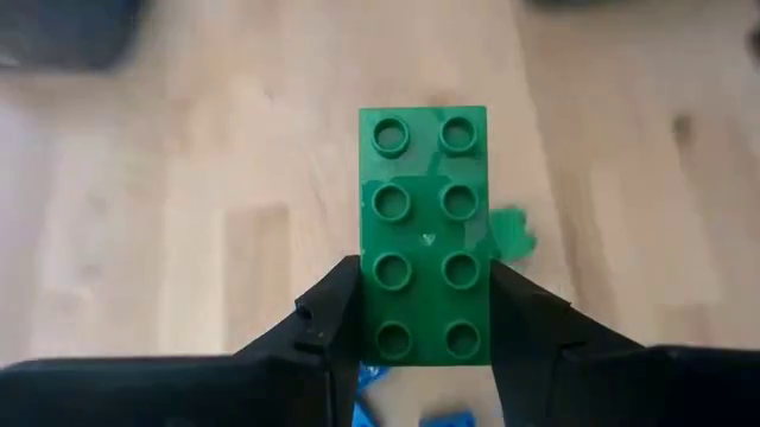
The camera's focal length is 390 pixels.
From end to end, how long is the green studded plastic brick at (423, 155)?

66 millimetres

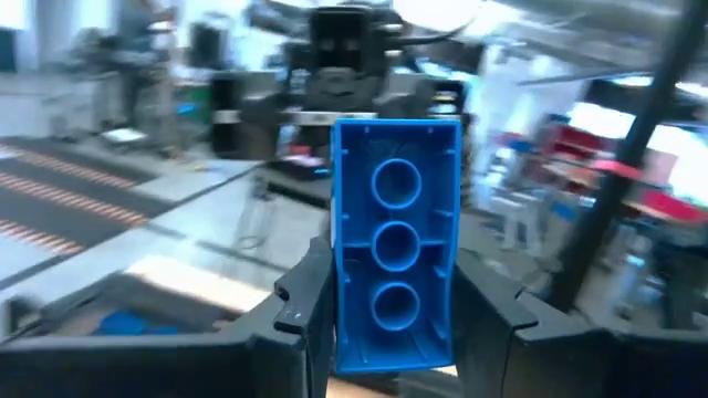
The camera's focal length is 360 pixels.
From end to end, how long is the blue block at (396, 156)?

62 millimetres

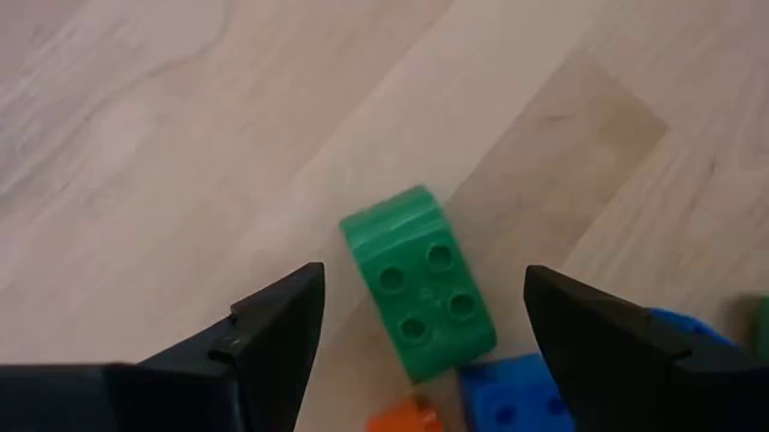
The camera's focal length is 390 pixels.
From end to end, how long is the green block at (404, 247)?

59 millimetres

